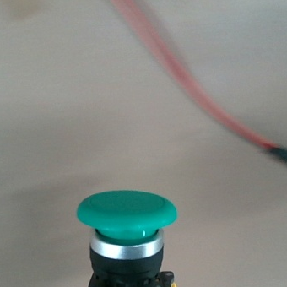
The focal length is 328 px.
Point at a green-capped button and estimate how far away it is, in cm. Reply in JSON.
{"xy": [126, 213], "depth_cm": 11.6}
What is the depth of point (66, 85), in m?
0.22
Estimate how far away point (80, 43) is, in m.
0.21
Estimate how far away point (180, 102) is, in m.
0.23
